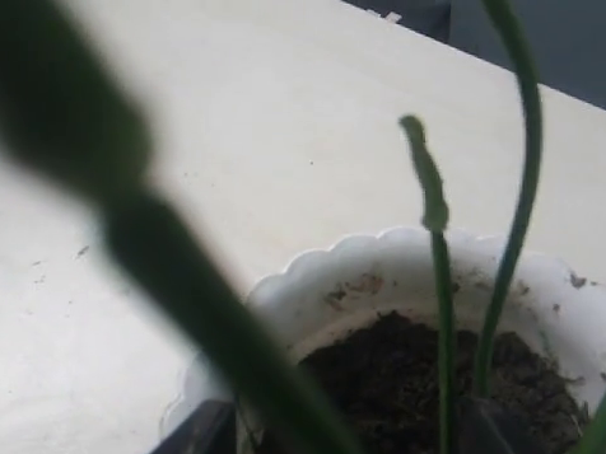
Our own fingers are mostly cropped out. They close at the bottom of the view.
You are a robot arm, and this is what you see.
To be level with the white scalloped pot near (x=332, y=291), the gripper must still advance 5.8cm.
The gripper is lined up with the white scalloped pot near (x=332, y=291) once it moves 0.4cm to the left and 0.9cm up.
